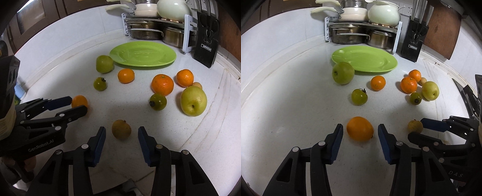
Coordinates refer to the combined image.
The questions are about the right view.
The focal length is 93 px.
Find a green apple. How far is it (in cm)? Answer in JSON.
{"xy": [343, 73], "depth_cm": 17.4}
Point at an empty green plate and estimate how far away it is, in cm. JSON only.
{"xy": [365, 59], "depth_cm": 29.4}
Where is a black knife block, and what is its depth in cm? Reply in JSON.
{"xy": [413, 45], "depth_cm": 30.9}
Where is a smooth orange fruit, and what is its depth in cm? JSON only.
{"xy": [359, 128], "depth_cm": 11.3}
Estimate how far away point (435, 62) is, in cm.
41.6
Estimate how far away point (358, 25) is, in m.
0.34
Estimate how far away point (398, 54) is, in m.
0.40
